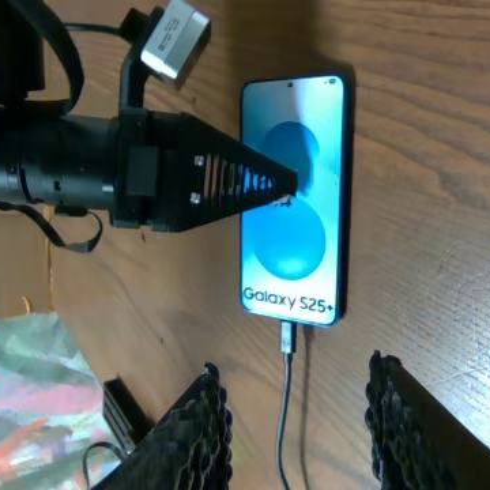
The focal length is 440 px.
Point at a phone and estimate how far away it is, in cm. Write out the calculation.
Location: (297, 120)
Edges: (294, 320), (297, 78)
Span in pixels = √((297 − 294)² + (320 − 78)²) = 242 px
Actual span ≈ 15.9 cm
Depth = focal length × actual span / span in pixels = 440 × 15.9 / 242 = 28.9 cm
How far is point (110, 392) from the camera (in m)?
0.611
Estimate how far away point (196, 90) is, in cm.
39.6
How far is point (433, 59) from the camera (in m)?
0.223
